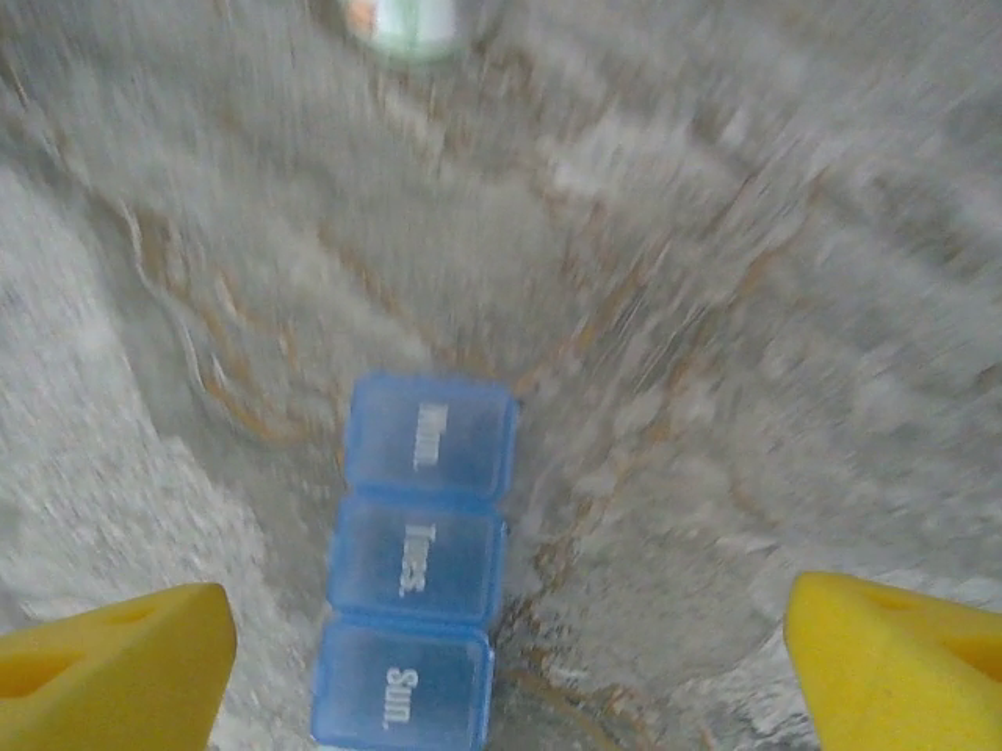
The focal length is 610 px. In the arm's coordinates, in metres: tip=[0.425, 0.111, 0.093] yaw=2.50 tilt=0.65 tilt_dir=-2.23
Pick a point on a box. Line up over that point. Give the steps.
Box: pixel (417, 565)
Going straight down, the gripper lands at: (506, 573)
Offset right in the image ≈ -0.021 m
Offset up in the image ≈ 0.002 m
Image right, in the arm's axes = (cos(yaw), sin(yaw)) = (cos(2.50), sin(2.50)) = (-0.801, 0.598)
Image up, in the arm's axes = (-sin(yaw), cos(yaw)) = (-0.598, -0.801)
Move = offset right · image right + offset up · image up = -0.021 · (-0.801, 0.598) + 0.002 · (-0.598, -0.801) = (0.016, -0.014) m
Target = tip + move = (0.425, 0.111) + (0.016, -0.014) = (0.441, 0.097) m
Distance to move = √(0.016² + (-0.014)²) = 0.021 m
Lined up already (within 0.02 m)? 0.021 ≥ 0.02, so no
